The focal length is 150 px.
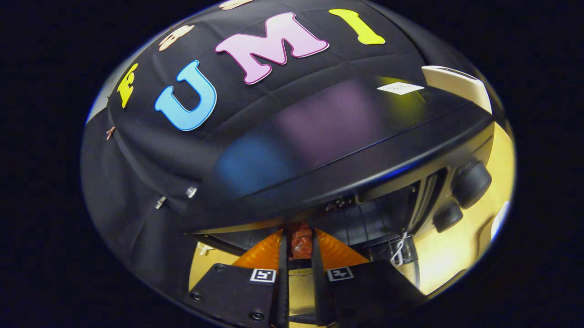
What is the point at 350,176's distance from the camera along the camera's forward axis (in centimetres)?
6.7

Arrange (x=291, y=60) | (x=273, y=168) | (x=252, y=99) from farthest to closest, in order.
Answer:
(x=252, y=99) → (x=291, y=60) → (x=273, y=168)

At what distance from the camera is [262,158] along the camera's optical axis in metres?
0.135

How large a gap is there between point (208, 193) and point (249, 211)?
0.102 m

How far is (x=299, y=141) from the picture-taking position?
0.119 metres

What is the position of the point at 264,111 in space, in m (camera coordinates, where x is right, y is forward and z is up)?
(-0.122, 0.522, 0.256)

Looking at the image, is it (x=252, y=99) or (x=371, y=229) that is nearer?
(x=371, y=229)

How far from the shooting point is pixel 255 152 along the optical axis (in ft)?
0.523

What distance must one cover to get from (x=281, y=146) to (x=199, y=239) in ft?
0.586

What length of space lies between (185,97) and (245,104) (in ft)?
0.990

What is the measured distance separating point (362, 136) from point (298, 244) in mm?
106

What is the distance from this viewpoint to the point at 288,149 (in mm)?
119

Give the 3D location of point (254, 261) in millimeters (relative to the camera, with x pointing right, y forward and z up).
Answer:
(-28, 80, -70)

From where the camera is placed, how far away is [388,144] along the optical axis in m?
0.066

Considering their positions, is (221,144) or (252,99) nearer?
(252,99)

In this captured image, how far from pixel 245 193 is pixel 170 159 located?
780 mm

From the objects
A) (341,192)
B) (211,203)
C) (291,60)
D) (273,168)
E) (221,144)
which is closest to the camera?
(341,192)

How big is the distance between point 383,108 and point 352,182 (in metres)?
0.076

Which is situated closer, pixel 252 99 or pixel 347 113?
pixel 347 113

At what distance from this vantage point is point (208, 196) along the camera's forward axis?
151mm

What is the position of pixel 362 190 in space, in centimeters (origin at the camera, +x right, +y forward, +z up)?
(2.9, 6.2, -1.0)

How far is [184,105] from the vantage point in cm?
45.8

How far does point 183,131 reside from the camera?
1.755ft
